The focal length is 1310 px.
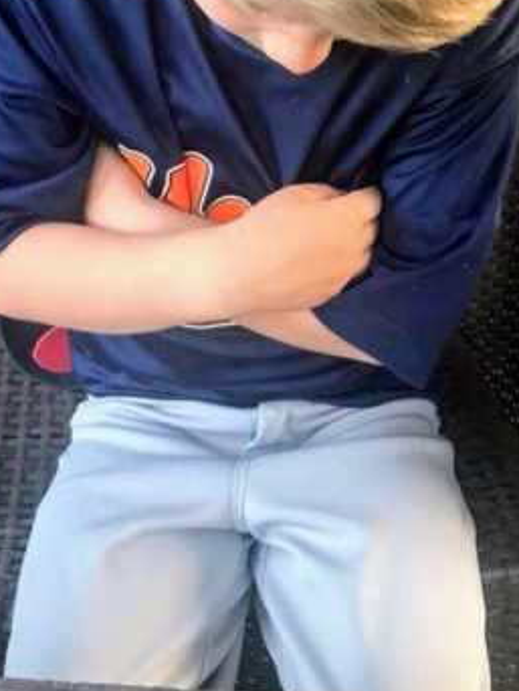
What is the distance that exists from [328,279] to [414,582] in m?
0.23

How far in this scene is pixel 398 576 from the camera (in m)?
0.96

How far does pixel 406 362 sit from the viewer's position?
100 cm

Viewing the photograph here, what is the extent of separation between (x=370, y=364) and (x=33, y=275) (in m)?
0.29

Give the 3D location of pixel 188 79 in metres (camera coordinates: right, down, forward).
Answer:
(-0.05, -0.19, 0.93)

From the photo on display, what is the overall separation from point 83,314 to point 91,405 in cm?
18

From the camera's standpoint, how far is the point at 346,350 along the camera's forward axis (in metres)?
1.00

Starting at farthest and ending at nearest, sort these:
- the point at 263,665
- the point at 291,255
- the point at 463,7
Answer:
the point at 263,665 → the point at 291,255 → the point at 463,7

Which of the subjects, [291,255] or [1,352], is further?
[1,352]

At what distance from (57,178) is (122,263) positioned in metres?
0.08

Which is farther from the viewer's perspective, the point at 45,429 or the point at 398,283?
the point at 45,429

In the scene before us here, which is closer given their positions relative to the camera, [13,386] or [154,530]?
[154,530]

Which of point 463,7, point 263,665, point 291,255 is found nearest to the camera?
point 463,7

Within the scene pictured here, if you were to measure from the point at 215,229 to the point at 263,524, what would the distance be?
25 centimetres

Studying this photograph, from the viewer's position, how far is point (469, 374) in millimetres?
1298

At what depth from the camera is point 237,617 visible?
3.42 ft

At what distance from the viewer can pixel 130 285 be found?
0.92m

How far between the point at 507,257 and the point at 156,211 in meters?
0.45

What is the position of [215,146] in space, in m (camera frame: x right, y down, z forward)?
(-0.03, -0.15, 0.96)

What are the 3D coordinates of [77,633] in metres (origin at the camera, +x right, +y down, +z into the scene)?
(-0.13, 0.20, 0.94)

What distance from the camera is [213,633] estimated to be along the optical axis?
1.01 meters

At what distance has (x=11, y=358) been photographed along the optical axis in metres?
1.28

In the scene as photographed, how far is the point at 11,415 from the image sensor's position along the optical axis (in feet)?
4.01
